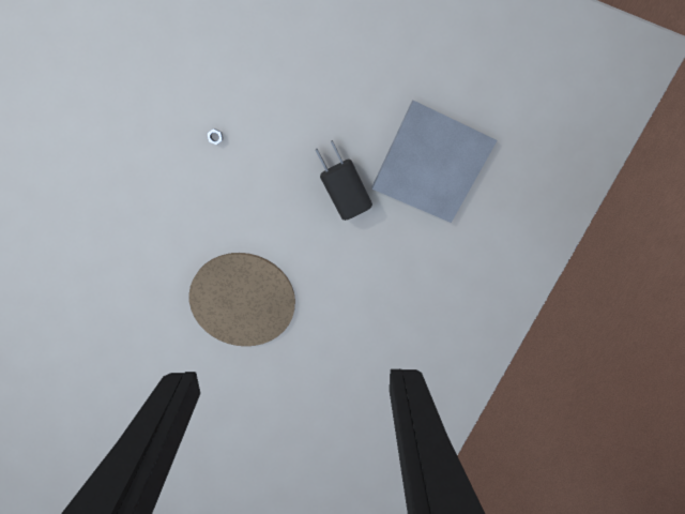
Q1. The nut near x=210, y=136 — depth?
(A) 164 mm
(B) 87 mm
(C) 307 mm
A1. (C) 307 mm

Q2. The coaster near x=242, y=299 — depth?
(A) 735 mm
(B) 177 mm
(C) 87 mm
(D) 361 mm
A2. (D) 361 mm

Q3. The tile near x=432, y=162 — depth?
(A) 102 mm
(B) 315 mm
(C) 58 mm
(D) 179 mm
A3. (B) 315 mm

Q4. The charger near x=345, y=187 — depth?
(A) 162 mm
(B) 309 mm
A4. (B) 309 mm

